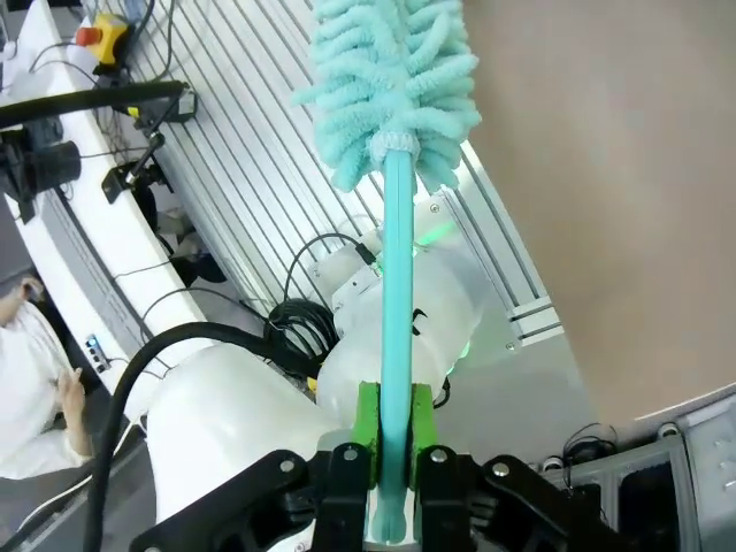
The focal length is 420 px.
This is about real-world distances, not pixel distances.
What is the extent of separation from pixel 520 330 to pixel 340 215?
0.29 m

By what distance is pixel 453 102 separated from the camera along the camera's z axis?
139 mm

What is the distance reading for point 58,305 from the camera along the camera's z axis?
35.87 inches

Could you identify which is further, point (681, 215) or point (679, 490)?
point (679, 490)

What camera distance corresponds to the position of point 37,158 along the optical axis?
1.850 feet

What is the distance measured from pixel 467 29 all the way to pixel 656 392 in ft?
1.26

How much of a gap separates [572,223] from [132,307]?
741 millimetres

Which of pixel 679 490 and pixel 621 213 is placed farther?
pixel 679 490

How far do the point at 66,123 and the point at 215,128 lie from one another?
0.34 metres

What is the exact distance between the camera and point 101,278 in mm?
710

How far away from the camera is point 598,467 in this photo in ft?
4.03

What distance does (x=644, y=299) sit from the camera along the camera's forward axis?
12.35 inches

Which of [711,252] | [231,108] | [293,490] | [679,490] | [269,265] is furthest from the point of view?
[679,490]

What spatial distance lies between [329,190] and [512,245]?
25.4 centimetres

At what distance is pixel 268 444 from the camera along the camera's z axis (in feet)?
0.80

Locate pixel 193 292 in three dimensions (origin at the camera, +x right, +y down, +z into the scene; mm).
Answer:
(-290, 11, 653)

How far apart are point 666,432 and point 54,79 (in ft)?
6.64

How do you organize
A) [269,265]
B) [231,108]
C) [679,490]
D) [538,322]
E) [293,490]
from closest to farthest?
[293,490] < [538,322] < [231,108] < [269,265] < [679,490]

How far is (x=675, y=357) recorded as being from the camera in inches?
12.49

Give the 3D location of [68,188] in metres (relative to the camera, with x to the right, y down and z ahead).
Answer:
(-0.603, -0.198, 0.668)

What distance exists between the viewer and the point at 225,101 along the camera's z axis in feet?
1.86

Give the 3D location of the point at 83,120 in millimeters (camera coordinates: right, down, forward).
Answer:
(-507, -296, 576)

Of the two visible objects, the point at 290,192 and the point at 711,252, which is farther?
the point at 290,192
